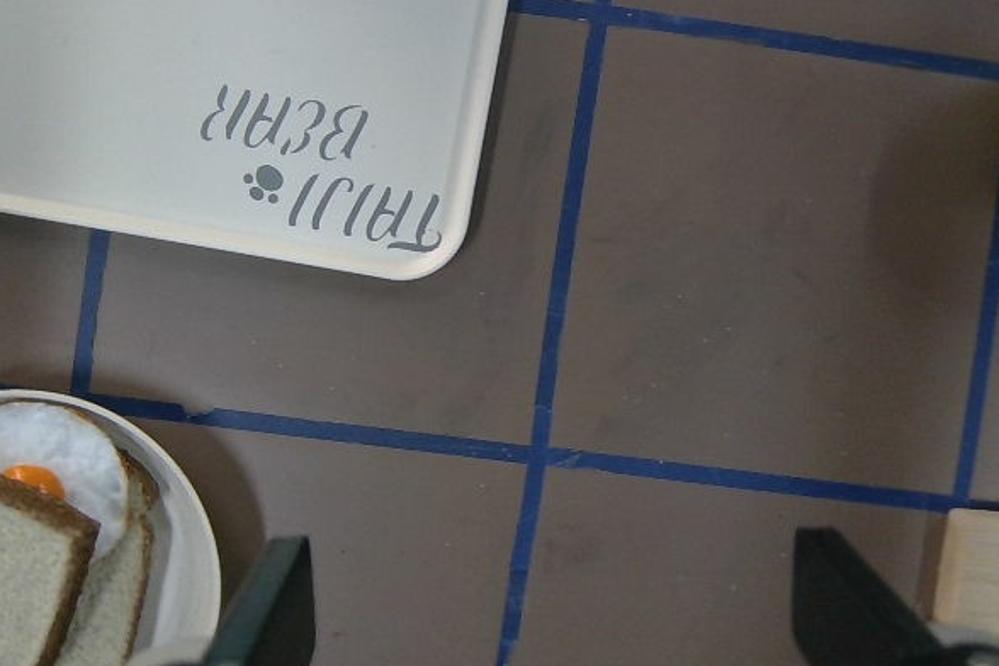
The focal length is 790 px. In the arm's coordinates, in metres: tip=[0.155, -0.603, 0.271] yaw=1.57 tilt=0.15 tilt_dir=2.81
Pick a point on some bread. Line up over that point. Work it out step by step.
Bread: pixel (16, 544)
Spot straight below the gripper: (490, 388)
Gap right in the picture ≈ -0.228 m
Gap up in the picture ≈ -0.062 m
Picture right, in the arm's axes = (cos(yaw), sin(yaw)) = (cos(1.57), sin(1.57)) = (0.001, 1.000)
Picture up, in the arm's axes = (-sin(yaw), cos(yaw)) = (-1.000, 0.001)
Move = gap right · picture right + gap up · picture up = -0.228 · (0.001, 1.000) + (-0.062) · (-1.000, 0.001) = (0.062, -0.228) m
Target = tip + move = (0.155, -0.603) + (0.062, -0.228) = (0.217, -0.831) m
Length of the move = √(0.062² + (-0.228)²) = 0.236 m
Lined up before moving (within 0.02 m)? 0.236 ≥ 0.02, so no
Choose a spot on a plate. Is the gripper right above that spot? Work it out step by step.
Plate: pixel (182, 605)
Spot straight below the gripper: (490, 388)
Gap right in the picture ≈ -0.165 m
Gap up in the picture ≈ -0.110 m
Picture right, in the arm's axes = (cos(yaw), sin(yaw)) = (cos(1.57), sin(1.57)) = (0.001, 1.000)
Picture up, in the arm's axes = (-sin(yaw), cos(yaw)) = (-1.000, 0.001)
Move = gap right · picture right + gap up · picture up = -0.165 · (0.001, 1.000) + (-0.110) · (-1.000, 0.001) = (0.110, -0.165) m
Target = tip + move = (0.155, -0.603) + (0.110, -0.165) = (0.265, -0.768) m
Length of the move = √(0.110² + (-0.165)²) = 0.198 m
Lined up (within 0.02 m)? 0.198 ≥ 0.02, so no
